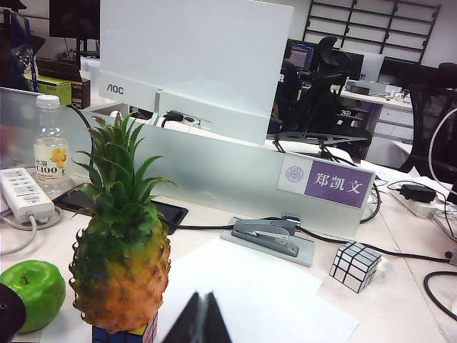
lateral correction for the pineapple (cm; count right as positive) ... -10.1
lateral correction for the apple at <37, 281> (cm; use signs: + is right) ... -22.5
